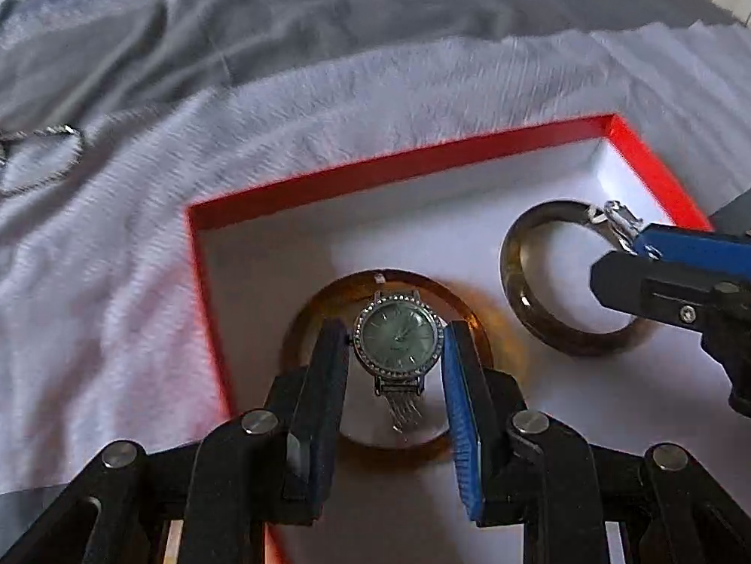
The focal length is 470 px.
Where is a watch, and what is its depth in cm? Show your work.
Pixel: (398, 332)
Opposite edges: (352, 344), (432, 368)
Span in the image = √((432 − 352)² + (368 − 344)²) = 84 px
True span ≈ 2.0 cm
Depth = focal length × true span / span in the image = 470 × 2.0 / 84 = 11.2 cm
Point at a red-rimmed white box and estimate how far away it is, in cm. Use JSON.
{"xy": [394, 559], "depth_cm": 12.0}
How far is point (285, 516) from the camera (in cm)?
6.4
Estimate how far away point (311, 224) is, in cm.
18.2
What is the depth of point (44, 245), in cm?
16.8
